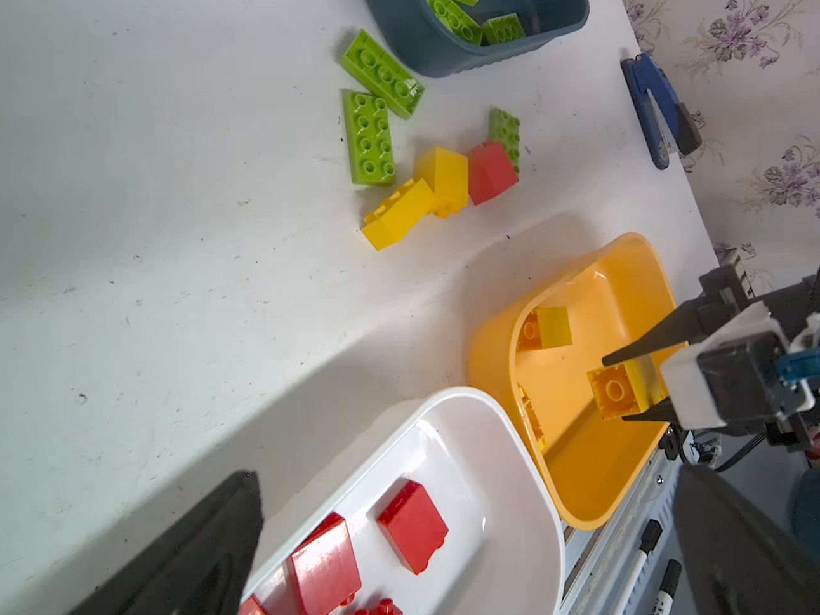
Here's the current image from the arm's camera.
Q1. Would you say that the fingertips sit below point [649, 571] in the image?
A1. No

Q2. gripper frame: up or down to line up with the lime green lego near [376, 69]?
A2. up

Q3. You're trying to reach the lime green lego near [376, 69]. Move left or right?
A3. left

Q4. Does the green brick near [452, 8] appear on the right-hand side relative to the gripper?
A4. No

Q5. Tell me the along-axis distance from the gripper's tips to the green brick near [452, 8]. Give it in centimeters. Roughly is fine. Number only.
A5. 38

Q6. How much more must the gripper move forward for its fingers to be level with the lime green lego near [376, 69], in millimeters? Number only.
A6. 294

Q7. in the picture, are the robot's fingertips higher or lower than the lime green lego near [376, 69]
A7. Lower

